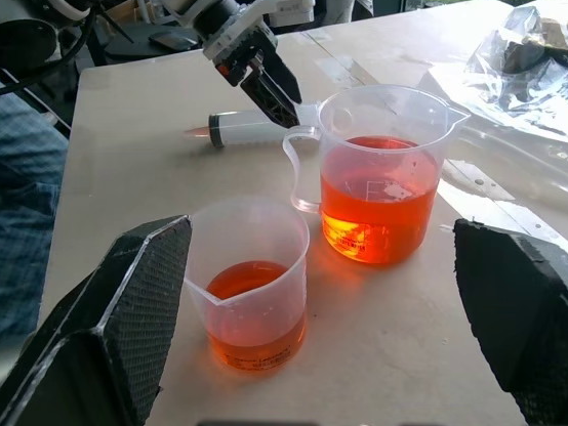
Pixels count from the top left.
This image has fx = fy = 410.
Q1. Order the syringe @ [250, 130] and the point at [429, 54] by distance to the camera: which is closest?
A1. syringe @ [250, 130]

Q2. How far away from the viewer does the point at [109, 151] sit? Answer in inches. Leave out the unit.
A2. 18

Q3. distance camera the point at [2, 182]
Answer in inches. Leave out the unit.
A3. 32

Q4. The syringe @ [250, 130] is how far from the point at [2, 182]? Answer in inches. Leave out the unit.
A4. 26

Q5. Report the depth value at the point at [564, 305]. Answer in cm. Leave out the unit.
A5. 6

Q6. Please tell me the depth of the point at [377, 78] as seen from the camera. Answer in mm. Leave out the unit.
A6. 547

